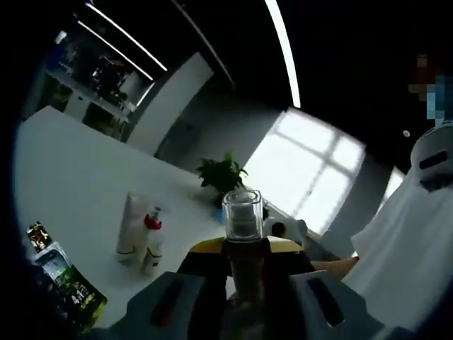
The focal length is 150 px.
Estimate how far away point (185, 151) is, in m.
3.080
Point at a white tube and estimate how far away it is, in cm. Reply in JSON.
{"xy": [129, 223], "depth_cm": 20.7}
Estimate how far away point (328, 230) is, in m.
1.869
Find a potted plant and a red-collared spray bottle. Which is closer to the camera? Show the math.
Potted plant: at (223, 173), depth ≈ 107.3 cm
Red-collared spray bottle: at (151, 237), depth ≈ 23.9 cm
Comparison: 23.9 < 107.3
Answer: red-collared spray bottle
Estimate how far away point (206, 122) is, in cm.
310.3
